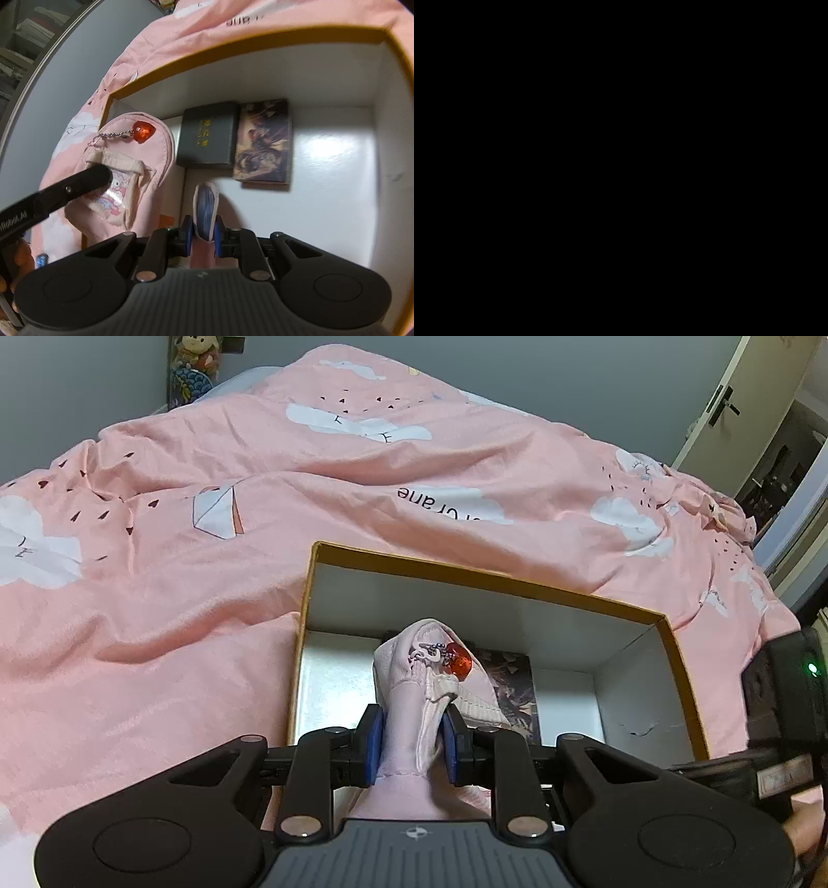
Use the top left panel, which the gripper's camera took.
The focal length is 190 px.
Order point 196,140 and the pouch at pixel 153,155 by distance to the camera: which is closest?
pouch at pixel 153,155
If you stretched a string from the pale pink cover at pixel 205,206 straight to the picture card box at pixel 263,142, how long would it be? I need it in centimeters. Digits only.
9.1
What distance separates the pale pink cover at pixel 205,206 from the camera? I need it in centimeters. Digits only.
14.1
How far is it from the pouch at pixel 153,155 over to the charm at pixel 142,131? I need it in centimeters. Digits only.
2.5
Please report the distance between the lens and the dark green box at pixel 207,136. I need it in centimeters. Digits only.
21.2
